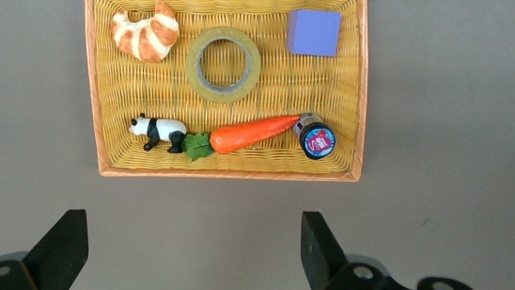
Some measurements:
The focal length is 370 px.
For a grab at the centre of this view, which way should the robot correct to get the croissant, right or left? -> Left.
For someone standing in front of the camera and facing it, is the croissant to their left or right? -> Right.
